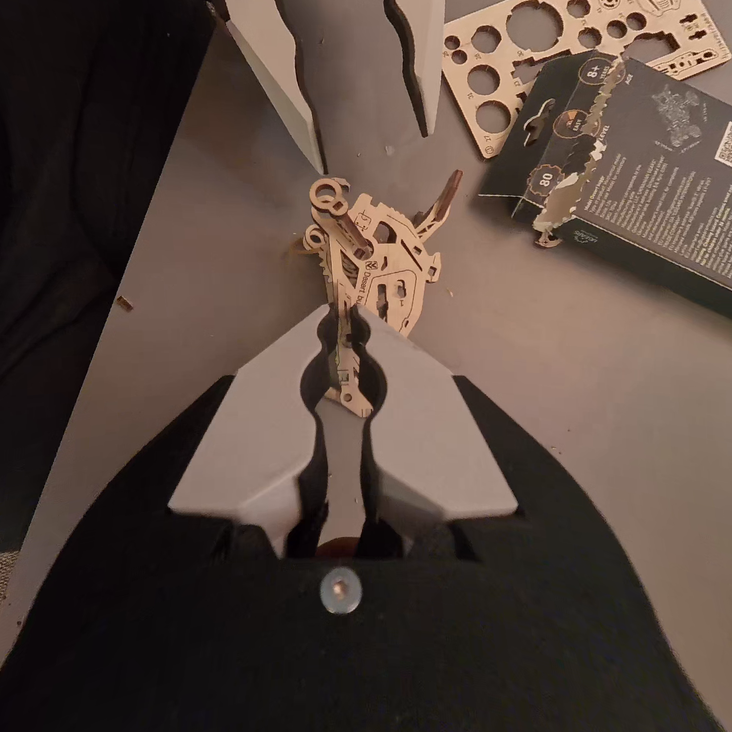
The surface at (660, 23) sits 22 centimeters from the camera.
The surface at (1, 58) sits 19 centimeters from the camera.
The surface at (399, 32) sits 14 centimeters from the camera.
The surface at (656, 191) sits 19 centimeters from the camera.
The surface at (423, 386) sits 9 centimeters from the camera.
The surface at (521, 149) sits 20 centimeters from the camera.
